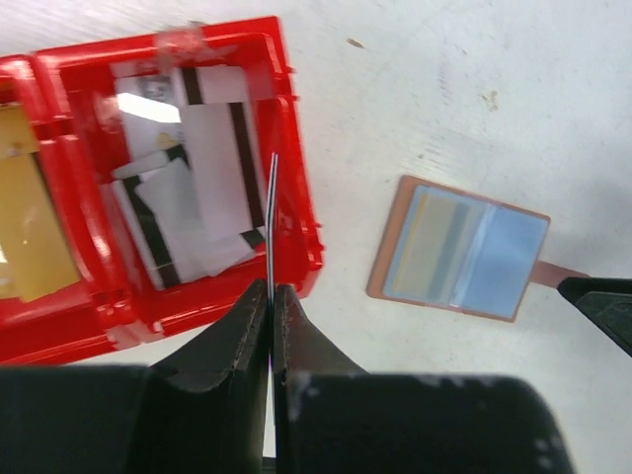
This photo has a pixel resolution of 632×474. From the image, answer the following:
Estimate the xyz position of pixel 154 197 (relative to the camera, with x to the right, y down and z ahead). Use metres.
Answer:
(-0.106, -0.026, 0.274)

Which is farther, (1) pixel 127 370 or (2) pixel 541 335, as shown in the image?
(2) pixel 541 335

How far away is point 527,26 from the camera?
351 mm

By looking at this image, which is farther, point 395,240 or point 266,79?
point 395,240

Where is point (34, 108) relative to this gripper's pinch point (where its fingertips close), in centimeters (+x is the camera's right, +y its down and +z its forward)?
(-11.7, -7.9, 4.2)

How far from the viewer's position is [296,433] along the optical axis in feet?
0.098

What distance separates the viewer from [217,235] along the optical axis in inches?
11.32

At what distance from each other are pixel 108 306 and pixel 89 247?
0.034 m

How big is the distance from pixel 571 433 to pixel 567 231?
0.796 ft

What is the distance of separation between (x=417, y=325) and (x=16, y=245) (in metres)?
0.317

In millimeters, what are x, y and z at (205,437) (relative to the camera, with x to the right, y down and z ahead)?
(-13, 24, 49)

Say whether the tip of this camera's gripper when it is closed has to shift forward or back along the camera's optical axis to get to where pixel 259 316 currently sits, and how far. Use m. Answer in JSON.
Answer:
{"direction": "back", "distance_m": 0.042}

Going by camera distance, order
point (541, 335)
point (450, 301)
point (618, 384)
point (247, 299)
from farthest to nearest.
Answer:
point (618, 384) > point (541, 335) > point (450, 301) > point (247, 299)

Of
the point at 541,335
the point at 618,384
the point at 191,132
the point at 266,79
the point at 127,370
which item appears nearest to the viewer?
the point at 127,370

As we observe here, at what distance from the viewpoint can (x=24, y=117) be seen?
23.7 centimetres

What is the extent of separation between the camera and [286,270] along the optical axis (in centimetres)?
29.0

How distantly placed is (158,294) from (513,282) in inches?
12.24

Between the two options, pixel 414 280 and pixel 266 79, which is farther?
pixel 414 280

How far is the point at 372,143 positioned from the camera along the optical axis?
33.4 cm

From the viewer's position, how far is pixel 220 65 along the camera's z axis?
26.9cm

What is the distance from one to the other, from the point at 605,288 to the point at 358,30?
0.251 meters

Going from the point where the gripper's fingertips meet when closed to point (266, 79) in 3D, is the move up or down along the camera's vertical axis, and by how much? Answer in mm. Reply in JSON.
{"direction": "up", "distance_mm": 107}

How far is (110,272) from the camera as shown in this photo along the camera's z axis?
0.722 feet

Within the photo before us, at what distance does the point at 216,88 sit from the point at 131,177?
3.10 inches

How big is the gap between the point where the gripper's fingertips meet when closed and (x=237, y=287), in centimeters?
14.8

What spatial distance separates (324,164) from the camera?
1.071 feet

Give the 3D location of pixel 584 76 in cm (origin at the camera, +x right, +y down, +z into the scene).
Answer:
(22.9, -13.7, 37.9)
